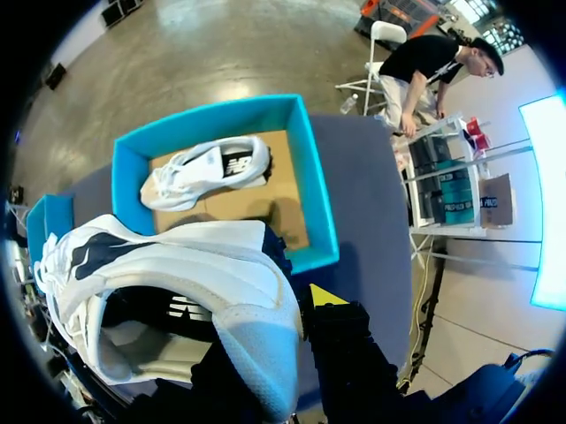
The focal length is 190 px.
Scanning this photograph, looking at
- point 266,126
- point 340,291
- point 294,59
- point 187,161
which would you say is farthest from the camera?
point 294,59

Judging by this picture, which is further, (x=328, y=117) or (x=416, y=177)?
(x=416, y=177)

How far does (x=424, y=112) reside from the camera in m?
1.045

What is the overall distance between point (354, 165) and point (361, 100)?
1377 mm

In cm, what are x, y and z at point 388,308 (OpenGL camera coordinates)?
(28.7, -28.2, -47.1)

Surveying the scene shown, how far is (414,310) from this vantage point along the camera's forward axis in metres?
1.466

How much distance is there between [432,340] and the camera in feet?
4.313

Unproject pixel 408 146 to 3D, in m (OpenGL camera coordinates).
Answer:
(0.956, 0.602, -1.285)

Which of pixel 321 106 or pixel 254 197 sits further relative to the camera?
pixel 321 106

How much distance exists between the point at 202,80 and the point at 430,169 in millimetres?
1945

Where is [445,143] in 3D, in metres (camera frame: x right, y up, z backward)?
(1.286, 0.632, -1.116)

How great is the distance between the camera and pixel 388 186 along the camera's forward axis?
18.70 inches

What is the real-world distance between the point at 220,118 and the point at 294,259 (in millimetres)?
298

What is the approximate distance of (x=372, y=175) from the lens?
465 mm

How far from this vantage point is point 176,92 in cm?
103.8

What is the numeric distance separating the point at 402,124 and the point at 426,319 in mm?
1968

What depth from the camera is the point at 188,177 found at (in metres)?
0.291

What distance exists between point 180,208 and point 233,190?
124mm

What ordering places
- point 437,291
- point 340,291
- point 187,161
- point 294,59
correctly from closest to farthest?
point 187,161, point 340,291, point 294,59, point 437,291

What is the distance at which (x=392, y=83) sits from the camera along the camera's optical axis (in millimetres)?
828

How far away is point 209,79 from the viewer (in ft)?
3.602

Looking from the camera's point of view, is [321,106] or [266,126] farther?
[321,106]

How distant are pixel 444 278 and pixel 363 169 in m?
1.780
